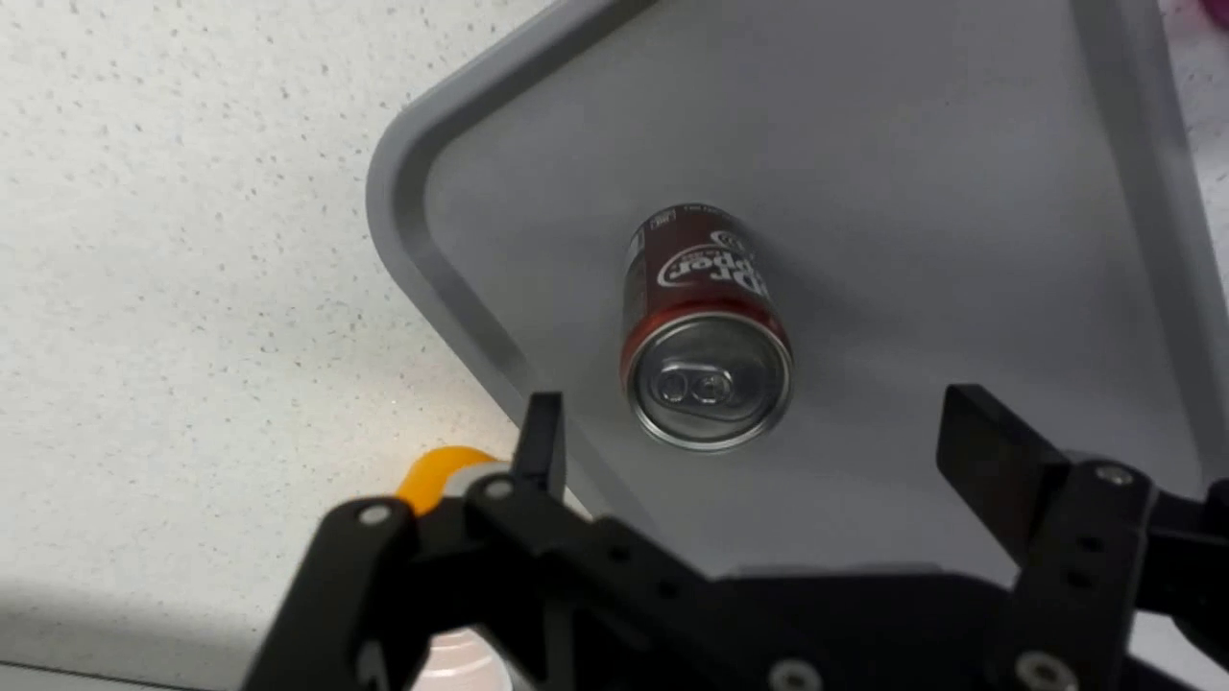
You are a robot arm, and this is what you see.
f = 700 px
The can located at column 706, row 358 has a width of 5 centimetres.
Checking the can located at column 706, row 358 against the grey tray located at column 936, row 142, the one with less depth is the can.
